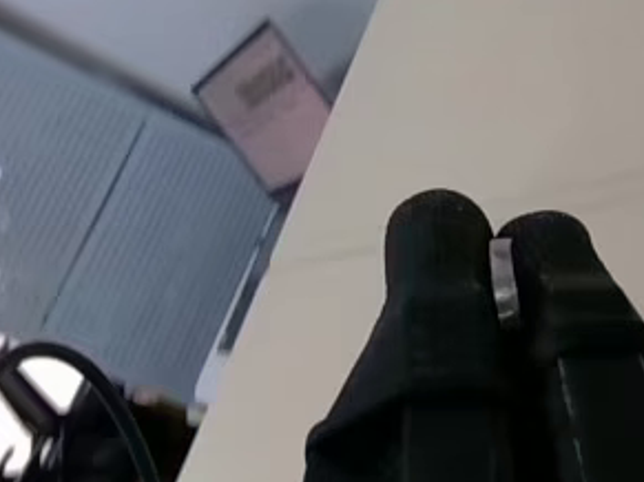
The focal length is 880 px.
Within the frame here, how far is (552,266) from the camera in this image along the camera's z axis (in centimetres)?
8.0

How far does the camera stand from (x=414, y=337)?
69 mm

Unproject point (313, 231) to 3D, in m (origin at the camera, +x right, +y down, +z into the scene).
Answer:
(-0.005, -0.008, 0.685)

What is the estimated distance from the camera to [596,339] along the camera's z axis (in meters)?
0.07

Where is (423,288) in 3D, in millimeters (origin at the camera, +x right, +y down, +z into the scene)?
(9, 4, 78)

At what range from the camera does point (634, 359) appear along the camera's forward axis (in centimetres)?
6.8

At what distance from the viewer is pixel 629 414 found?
6.2 centimetres

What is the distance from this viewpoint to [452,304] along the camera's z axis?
74 millimetres

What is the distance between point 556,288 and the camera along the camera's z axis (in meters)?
0.07

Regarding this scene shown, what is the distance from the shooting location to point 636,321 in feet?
0.23

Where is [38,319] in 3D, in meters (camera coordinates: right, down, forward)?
(-0.464, 0.128, 1.504)

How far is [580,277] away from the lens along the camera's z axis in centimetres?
7.8
